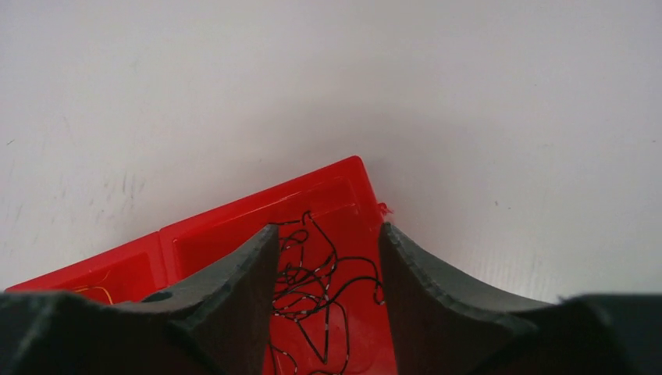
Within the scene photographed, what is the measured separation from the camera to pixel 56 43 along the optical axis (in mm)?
345

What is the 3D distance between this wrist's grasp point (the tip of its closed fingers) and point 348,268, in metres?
0.080

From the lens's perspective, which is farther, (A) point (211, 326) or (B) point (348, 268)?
(B) point (348, 268)

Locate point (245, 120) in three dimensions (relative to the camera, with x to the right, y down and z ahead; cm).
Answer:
(-7.0, -5.7, 27.3)

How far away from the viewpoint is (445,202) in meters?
0.225

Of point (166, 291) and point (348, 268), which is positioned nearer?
point (166, 291)

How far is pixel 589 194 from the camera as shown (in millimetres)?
203

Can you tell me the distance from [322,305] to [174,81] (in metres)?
0.230

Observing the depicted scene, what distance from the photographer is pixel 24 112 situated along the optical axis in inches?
13.58

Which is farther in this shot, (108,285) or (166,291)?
(108,285)

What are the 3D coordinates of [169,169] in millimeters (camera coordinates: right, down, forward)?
(-139, -18, 287)

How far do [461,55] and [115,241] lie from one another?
12.55 inches

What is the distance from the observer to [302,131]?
25.9cm

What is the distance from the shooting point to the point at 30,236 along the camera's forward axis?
321 mm

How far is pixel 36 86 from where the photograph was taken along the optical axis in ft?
1.133

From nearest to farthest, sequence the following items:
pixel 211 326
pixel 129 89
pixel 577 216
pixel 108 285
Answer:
pixel 211 326, pixel 577 216, pixel 108 285, pixel 129 89

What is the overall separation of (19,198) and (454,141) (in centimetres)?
40.9

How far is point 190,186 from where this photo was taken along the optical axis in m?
0.279

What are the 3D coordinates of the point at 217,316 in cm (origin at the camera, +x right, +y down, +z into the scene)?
(-2.3, 2.6, 6.9)

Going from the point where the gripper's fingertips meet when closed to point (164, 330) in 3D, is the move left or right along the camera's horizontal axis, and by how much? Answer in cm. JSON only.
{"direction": "left", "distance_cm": 2.3}

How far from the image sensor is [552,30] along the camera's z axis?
0.221m

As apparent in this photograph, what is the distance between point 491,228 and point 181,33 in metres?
0.303

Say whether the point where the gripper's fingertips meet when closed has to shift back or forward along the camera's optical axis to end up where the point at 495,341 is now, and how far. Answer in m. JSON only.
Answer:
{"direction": "back", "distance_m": 0.100}

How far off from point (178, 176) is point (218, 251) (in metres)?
0.123

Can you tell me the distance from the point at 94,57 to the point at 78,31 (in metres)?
0.040

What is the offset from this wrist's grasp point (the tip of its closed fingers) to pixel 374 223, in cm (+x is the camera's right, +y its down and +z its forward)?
(2.2, -0.2, 1.2)

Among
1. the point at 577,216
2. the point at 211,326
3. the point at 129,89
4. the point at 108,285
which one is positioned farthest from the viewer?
the point at 129,89
